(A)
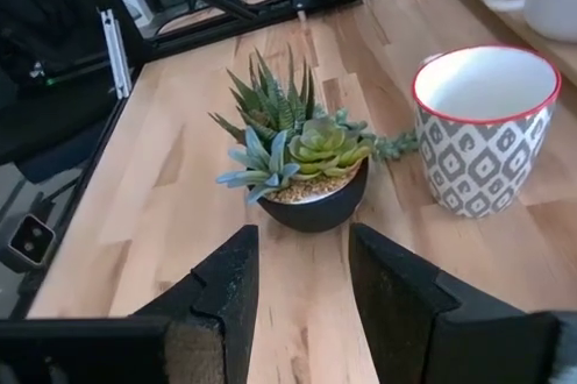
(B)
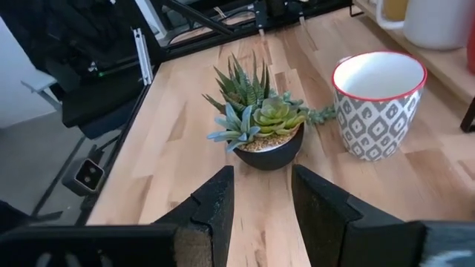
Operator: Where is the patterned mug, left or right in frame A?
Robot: right
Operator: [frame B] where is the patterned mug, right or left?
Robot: right
